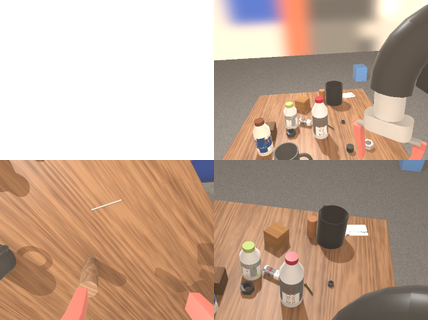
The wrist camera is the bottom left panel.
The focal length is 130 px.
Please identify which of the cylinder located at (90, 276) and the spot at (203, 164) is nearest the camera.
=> The cylinder located at (90, 276)
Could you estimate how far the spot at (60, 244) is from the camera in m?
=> About 0.261 m
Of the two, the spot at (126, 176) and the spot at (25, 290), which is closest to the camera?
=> The spot at (126, 176)
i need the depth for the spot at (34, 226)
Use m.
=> About 0.247 m
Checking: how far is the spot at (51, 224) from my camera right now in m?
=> About 0.247 m
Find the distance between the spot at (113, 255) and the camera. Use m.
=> About 0.274 m
